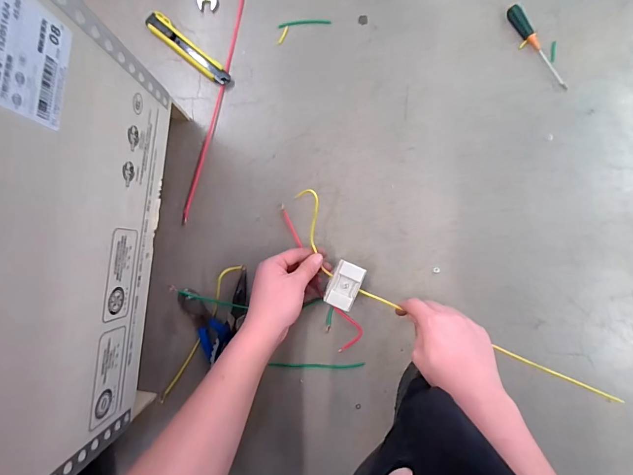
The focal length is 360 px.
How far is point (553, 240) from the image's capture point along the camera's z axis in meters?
0.532

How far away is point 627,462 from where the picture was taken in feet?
1.689

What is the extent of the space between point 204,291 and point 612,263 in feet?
1.999

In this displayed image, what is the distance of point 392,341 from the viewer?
20.97 inches

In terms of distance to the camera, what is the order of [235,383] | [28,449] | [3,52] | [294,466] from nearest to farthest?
[3,52]
[28,449]
[235,383]
[294,466]

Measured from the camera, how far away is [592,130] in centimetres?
53.6

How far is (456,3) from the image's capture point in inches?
21.39

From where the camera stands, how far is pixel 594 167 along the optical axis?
0.530 meters

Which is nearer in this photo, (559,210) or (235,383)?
(235,383)

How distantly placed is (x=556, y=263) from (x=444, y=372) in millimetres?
276

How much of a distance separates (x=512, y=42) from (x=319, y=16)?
11.64 inches

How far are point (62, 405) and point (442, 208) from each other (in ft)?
1.671

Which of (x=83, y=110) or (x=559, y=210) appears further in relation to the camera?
(x=559, y=210)

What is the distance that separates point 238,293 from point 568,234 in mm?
498

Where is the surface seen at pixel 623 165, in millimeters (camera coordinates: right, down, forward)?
(459, -108, 532)

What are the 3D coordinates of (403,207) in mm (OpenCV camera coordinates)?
(131, -45, 539)

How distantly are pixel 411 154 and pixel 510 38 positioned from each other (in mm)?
231

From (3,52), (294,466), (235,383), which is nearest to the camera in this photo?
(3,52)

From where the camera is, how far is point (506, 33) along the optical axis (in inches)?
21.28

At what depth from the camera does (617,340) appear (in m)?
0.521

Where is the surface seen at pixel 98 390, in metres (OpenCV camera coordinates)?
(-0.228, 0.160, 0.373)

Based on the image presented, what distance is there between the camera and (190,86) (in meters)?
0.553

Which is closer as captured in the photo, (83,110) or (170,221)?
(83,110)
